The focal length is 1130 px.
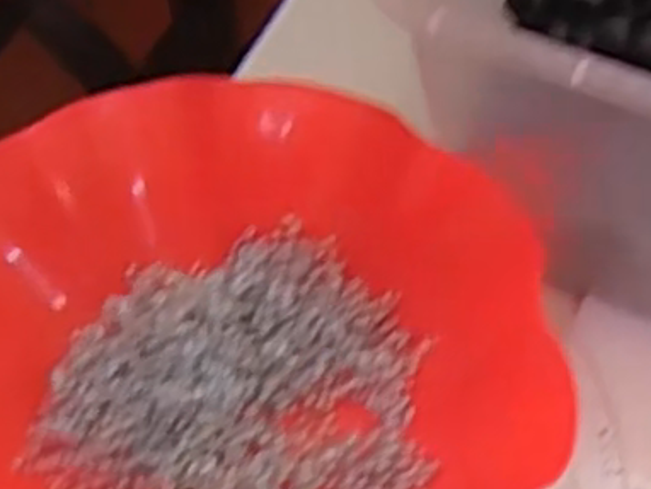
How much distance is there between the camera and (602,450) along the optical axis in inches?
14.87

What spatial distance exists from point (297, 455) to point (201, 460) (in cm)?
3.3

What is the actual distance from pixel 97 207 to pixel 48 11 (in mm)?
234

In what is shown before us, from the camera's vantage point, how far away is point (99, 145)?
1.352 feet

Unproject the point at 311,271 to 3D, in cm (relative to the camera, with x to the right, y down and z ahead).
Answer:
(-0.5, 1.0, 42.1)

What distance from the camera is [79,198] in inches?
16.62

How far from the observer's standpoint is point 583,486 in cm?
37.3

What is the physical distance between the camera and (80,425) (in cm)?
39.1

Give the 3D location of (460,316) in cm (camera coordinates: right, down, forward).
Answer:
(4.8, 2.5, 39.5)

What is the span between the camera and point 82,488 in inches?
15.52

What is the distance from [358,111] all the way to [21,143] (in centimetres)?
12.1

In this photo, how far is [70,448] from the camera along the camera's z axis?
0.394 meters

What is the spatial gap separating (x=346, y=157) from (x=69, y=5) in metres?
0.266

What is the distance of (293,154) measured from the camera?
0.417 metres

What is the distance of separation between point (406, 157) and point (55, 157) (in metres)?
0.127

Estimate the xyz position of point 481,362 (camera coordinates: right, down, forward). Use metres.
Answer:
(0.053, 0.040, 0.381)

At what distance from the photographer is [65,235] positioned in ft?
1.394

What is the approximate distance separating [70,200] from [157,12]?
28.4 cm
